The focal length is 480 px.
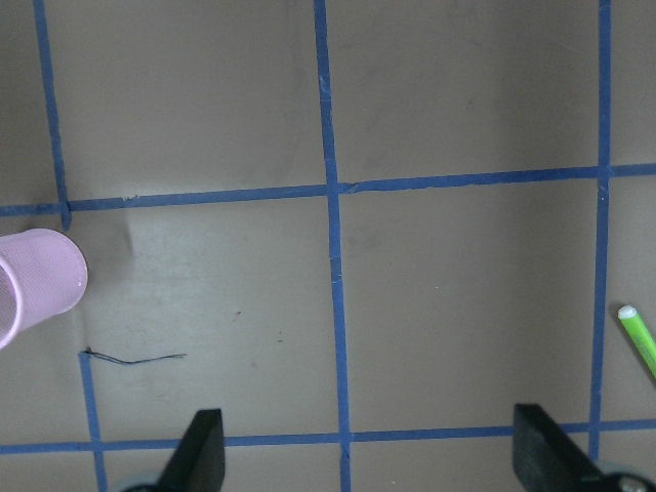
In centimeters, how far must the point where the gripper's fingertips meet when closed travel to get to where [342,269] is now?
28.1

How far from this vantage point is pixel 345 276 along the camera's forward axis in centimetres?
44.0

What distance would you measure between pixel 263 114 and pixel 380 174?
11.6 cm

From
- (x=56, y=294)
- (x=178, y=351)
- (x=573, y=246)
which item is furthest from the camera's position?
(x=178, y=351)

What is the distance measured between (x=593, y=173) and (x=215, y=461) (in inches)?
15.99

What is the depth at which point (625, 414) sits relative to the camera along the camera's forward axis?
45.2 centimetres

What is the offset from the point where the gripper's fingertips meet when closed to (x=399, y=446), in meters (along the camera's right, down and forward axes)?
(0.056, 0.138, 0.304)

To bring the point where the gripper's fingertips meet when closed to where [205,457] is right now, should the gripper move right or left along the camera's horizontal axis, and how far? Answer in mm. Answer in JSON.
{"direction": "left", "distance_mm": 44}

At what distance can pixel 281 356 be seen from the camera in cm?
45.4

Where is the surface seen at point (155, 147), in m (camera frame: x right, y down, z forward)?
(-0.156, -0.089, 0.426)

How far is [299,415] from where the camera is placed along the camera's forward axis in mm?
463

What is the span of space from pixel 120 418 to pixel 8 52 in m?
0.354

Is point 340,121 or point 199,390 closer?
point 340,121

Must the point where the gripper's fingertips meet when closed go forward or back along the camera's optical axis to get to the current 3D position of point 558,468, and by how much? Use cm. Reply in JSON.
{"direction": "back", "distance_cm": 4.4}

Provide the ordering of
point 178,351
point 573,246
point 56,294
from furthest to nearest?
point 178,351, point 573,246, point 56,294

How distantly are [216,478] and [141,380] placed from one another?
0.363m

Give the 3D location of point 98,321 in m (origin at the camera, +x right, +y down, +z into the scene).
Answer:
(-0.220, 0.072, 0.454)

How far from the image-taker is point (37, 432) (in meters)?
0.475

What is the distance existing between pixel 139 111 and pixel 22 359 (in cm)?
26.8

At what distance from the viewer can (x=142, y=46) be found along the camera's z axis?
41.3 centimetres

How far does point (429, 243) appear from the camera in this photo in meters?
0.432

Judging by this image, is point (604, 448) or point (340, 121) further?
point (604, 448)

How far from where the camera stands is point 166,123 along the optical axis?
1.387 feet

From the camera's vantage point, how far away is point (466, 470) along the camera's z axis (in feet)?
1.530

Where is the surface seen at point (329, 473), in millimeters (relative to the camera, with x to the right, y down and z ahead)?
(-1, 225, 471)

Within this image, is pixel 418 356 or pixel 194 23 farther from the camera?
pixel 418 356

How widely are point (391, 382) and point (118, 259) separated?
28.1 centimetres
